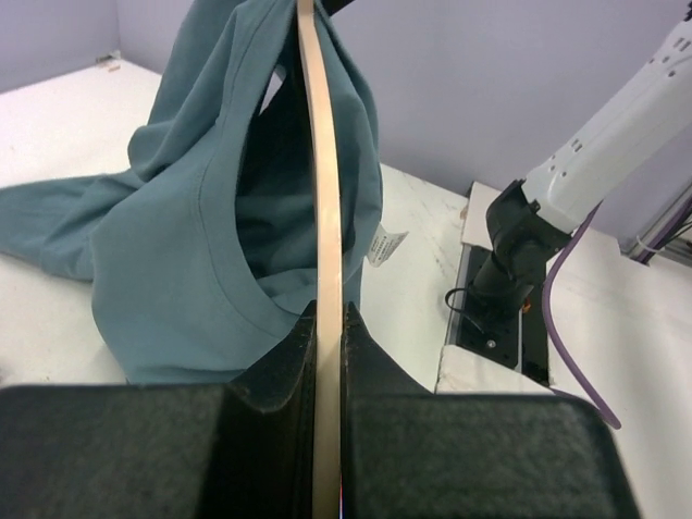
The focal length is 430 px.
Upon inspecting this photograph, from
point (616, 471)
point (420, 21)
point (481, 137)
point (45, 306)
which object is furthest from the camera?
point (481, 137)

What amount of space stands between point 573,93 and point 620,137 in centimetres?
33.1

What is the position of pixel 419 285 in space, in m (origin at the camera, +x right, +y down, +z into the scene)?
(0.093, 0.033, 0.538)

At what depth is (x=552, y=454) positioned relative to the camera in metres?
0.031

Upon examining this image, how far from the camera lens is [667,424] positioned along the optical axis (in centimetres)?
46.1

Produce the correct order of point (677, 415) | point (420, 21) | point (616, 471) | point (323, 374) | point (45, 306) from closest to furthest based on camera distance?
point (616, 471) → point (323, 374) → point (45, 306) → point (677, 415) → point (420, 21)

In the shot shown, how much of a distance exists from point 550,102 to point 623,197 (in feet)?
0.687

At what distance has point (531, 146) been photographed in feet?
2.297

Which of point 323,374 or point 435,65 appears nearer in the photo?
point 323,374

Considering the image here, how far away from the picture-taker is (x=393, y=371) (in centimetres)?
9.3

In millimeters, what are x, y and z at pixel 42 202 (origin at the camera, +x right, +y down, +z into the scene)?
(-326, -61, 457)

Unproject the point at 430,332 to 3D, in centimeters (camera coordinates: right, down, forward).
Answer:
(9.7, 8.4, 48.4)

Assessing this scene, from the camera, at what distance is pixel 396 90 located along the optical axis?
71.9 cm

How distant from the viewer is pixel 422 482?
0.030 meters

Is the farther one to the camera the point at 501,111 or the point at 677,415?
the point at 501,111

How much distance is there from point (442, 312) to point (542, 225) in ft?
0.515

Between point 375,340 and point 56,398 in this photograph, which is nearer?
point 56,398

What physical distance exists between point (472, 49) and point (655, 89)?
1.201 ft

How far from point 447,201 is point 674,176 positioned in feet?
1.162

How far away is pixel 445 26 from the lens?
0.642 metres

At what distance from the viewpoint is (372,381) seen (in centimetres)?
8.6

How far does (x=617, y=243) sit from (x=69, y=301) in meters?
0.824

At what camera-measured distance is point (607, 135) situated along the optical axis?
36.5cm
